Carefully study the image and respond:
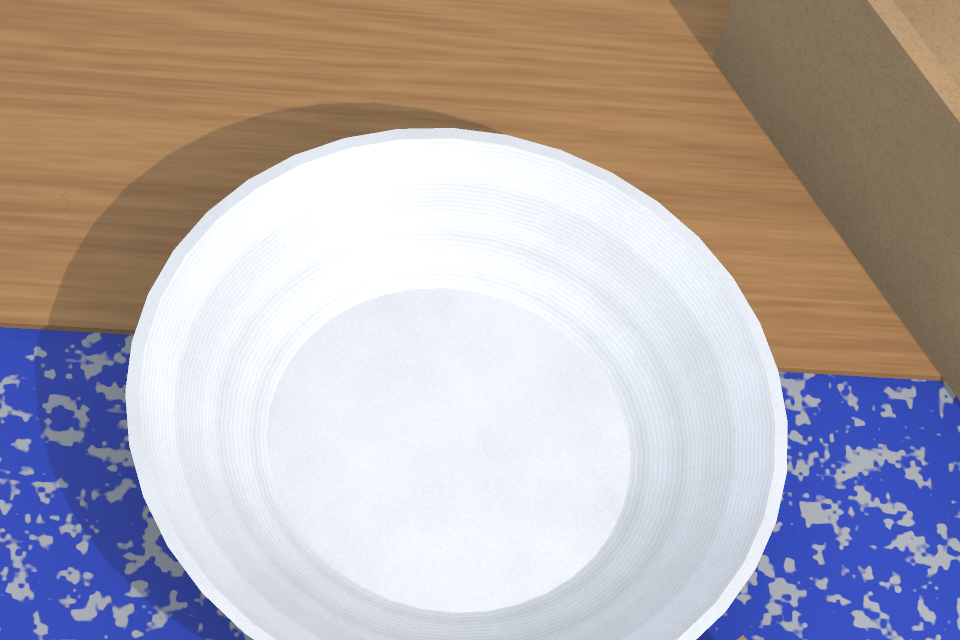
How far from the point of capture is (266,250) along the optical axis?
79.7 cm

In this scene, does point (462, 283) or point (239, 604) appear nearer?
point (239, 604)

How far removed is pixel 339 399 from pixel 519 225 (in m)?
0.063

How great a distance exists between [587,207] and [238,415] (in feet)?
0.327

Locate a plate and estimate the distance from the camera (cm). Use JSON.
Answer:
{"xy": [455, 401], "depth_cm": 79.7}

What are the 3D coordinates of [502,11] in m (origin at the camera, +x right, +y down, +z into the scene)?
(0.006, -0.078, 0.861)

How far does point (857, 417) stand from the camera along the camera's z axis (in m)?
0.818

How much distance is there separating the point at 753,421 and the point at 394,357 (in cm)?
8.6

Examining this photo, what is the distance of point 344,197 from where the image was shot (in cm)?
80.6

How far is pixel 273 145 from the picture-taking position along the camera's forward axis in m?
0.831

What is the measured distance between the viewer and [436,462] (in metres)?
0.788

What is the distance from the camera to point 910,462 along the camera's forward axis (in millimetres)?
814

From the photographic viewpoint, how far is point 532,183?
813 millimetres

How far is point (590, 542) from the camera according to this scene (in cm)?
78.4

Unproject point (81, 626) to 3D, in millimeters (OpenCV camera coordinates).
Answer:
(-90, 69, 761)

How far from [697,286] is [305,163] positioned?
0.097 metres

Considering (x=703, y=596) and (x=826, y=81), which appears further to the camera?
(x=826, y=81)
